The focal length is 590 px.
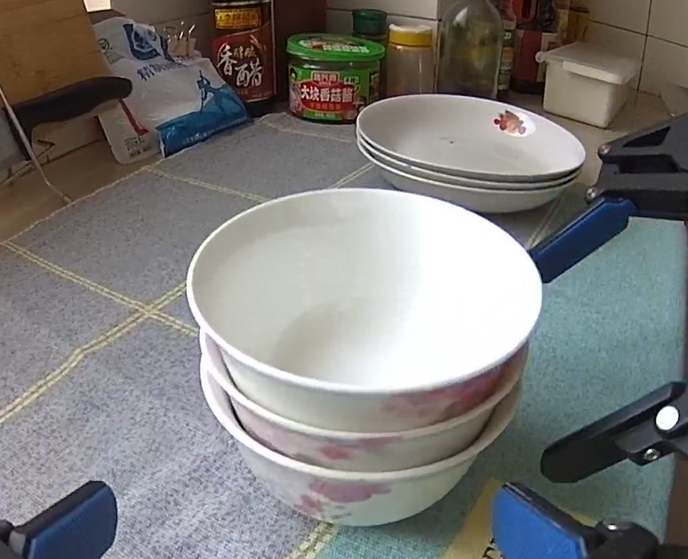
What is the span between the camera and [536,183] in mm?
391

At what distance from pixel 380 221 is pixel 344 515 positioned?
0.365ft

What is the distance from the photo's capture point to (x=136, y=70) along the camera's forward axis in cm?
50.9

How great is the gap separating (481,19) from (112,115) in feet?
1.267

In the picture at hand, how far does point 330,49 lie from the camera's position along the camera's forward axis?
1.909ft

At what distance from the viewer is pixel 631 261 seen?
1.269 feet

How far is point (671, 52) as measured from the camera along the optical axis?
0.868 meters

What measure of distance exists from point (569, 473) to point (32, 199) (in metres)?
0.457

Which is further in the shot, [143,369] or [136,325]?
[136,325]

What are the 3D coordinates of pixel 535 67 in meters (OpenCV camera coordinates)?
(0.267, -0.299, 0.760)

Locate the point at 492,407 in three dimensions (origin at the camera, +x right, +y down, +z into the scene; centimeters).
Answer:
(4.3, 3.6, 16.2)

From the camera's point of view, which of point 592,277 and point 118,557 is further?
point 592,277

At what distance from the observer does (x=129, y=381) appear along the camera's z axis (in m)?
0.266

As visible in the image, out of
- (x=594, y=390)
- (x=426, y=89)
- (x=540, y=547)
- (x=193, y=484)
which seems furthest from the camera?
(x=426, y=89)

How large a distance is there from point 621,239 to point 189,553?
0.372 metres

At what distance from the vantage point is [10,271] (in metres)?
0.351

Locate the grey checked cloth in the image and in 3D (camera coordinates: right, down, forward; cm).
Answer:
[10, 338], at (-18.5, 2.9, 29.0)

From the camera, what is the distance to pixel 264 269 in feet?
0.708
